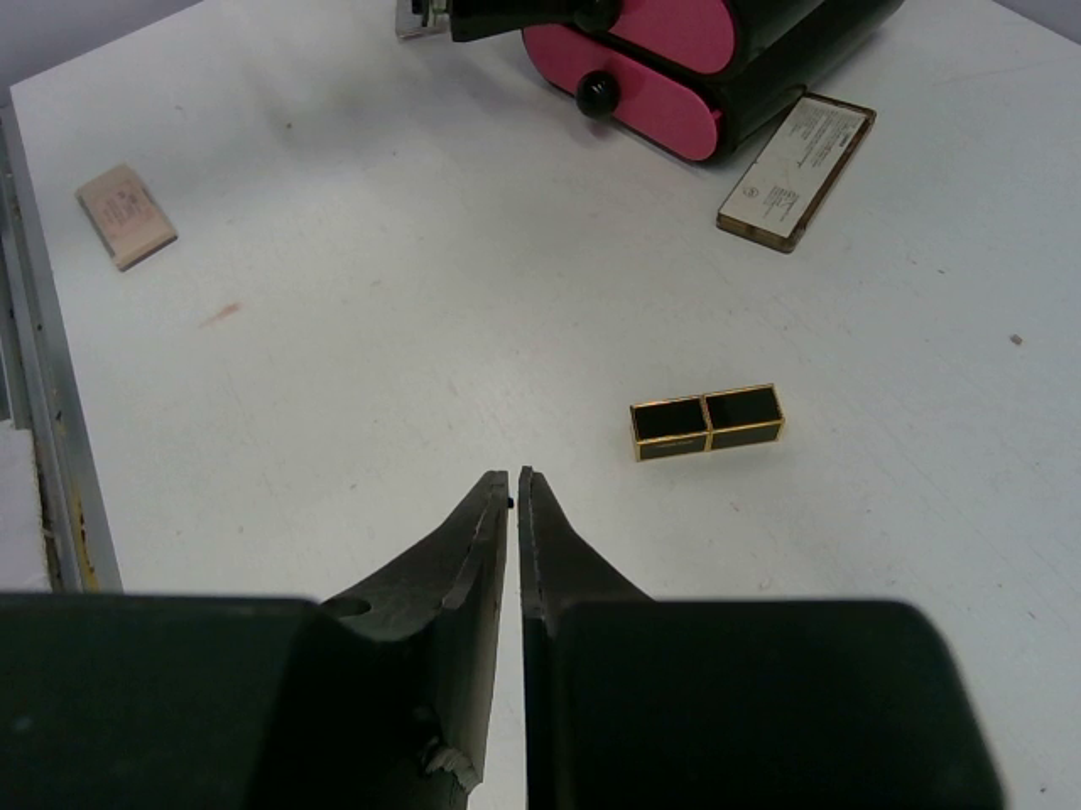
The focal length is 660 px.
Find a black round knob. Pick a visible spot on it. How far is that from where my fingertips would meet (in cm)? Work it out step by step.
Where the fingertips would meet: at (512, 488), depth ≈ 14.9 cm
Black round knob: at (598, 88), depth ≈ 43.3 cm
Forward = object depth − fingertip depth = 43.3 − 14.9 = 28.4 cm
Right of the fingertips ≈ 4.4 cm
Down from the fingertips ≈ -23.2 cm
Total distance = √(forward² + right² + down²) = √(28.4² + 4.4² + (-23.2)²) = 36.9 cm
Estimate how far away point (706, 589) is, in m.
0.312
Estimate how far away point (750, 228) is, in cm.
40.4
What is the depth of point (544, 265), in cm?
42.3
